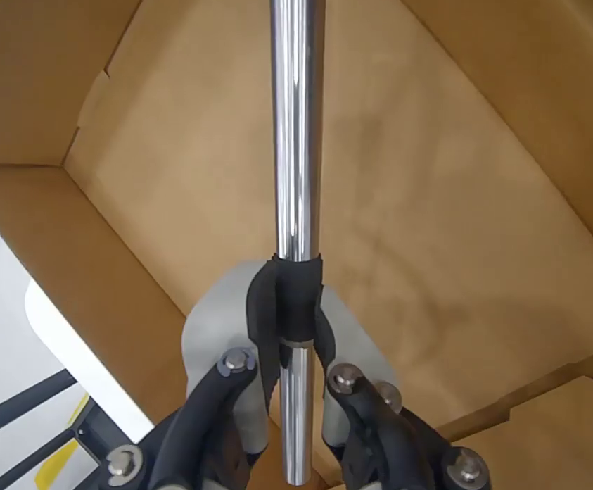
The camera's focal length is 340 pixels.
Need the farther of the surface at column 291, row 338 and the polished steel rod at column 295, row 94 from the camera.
surface at column 291, row 338

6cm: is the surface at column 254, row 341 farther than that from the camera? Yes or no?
yes

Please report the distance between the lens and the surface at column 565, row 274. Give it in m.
0.155

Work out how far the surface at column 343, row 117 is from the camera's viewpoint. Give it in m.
0.171

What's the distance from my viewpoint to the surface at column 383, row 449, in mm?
67

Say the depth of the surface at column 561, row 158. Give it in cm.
13.5

